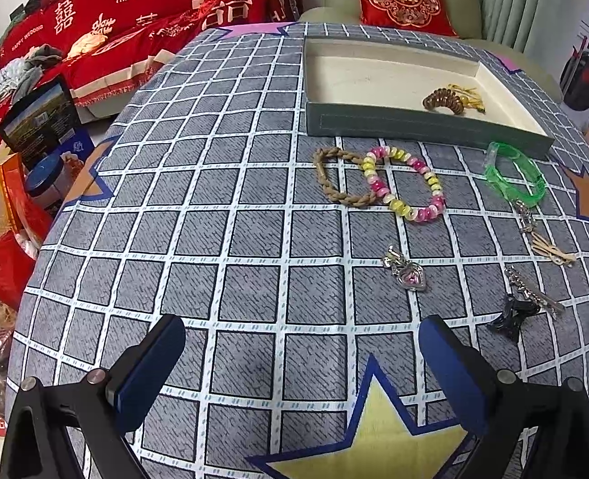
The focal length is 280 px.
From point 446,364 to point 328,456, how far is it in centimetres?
8.4

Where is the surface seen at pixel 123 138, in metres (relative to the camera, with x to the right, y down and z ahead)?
(-0.191, -0.111, 0.257)

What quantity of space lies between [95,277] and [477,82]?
0.546 meters

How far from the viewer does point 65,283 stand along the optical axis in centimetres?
16.5

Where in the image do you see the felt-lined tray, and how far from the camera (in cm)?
(390, 122), 22.0 cm

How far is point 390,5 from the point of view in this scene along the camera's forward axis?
0.754 meters

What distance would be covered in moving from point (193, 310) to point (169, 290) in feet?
0.075

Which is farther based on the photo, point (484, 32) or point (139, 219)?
point (484, 32)

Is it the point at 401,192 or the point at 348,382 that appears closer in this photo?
the point at 348,382

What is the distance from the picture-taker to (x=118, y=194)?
21.4 centimetres

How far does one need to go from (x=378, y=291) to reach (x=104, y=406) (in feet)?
0.492

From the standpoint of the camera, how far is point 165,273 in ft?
0.566

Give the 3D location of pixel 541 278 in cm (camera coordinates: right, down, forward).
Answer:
(19.3, 3.1, 15.5)

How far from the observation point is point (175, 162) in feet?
0.750

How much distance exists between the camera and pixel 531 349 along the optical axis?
0.129 meters

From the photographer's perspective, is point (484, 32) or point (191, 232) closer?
point (191, 232)

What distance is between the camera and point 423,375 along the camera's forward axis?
5.22 inches

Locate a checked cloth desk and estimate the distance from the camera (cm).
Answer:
(217, 221), 19.3 cm

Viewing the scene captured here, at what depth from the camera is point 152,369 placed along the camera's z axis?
0.078 meters
